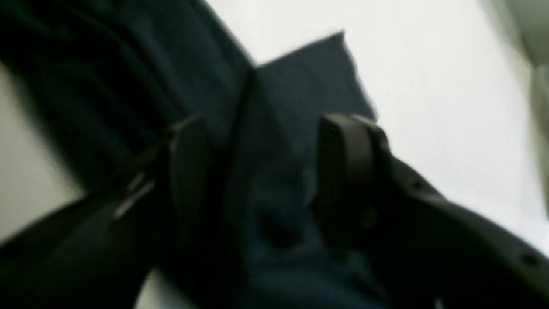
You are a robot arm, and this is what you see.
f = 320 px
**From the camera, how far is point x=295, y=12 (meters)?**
0.298 meters.

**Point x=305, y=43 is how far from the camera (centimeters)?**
Close to 30.1 centimeters.

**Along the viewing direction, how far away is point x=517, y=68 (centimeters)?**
65.5 centimeters from the camera.

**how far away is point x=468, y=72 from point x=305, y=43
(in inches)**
About 13.6 inches, straight-line.

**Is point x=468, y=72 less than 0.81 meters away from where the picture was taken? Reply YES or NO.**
YES

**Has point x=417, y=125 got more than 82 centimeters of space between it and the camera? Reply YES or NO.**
NO

